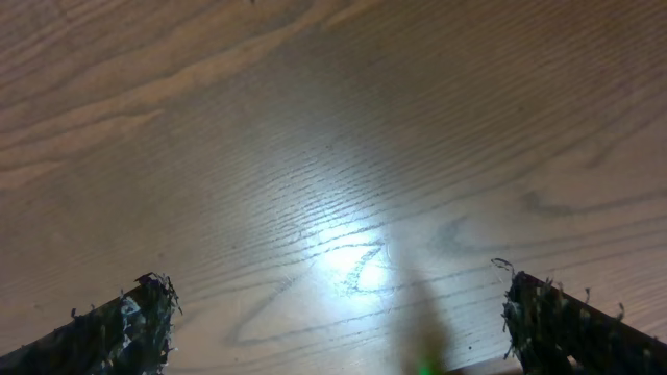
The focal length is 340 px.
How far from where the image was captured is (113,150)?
28.0cm

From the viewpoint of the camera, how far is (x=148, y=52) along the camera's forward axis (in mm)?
251

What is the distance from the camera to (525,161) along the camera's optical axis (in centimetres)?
26.6

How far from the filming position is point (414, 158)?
0.270 m

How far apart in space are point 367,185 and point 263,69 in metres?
0.122

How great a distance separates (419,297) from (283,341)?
0.472 ft

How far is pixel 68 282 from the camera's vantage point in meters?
0.331

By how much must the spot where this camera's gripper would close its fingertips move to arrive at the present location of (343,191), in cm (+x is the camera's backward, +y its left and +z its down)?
(-18.8, -1.1, -3.1)

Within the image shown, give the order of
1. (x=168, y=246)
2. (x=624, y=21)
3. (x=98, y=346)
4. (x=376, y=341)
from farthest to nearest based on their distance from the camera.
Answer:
(x=376, y=341), (x=168, y=246), (x=624, y=21), (x=98, y=346)

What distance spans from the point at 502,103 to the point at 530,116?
0.079 ft

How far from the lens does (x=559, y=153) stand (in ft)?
0.860

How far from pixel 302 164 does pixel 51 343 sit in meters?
0.222

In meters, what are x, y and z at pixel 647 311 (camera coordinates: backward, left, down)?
(-0.309, -0.292, 0.116)

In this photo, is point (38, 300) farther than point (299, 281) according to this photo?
Yes

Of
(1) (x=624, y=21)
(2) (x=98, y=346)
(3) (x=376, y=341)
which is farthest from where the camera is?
(3) (x=376, y=341)

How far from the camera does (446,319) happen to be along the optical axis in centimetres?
32.4

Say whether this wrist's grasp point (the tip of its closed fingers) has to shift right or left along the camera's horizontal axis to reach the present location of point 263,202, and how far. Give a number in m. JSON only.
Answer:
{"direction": "left", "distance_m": 0.057}

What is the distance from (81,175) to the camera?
29.0 cm

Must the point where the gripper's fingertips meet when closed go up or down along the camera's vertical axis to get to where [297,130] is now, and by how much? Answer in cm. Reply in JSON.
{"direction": "up", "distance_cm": 7.8}

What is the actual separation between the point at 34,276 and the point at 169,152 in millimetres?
203

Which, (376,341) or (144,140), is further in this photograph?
(376,341)

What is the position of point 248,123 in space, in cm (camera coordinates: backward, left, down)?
(-26.7, 6.4, -4.9)

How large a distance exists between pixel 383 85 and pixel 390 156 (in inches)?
2.17

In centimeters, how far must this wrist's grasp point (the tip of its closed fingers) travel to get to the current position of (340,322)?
25.7

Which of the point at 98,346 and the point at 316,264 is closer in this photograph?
the point at 98,346

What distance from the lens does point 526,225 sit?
0.285 meters

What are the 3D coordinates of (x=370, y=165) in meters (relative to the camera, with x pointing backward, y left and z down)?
(-0.274, -0.032, -0.017)
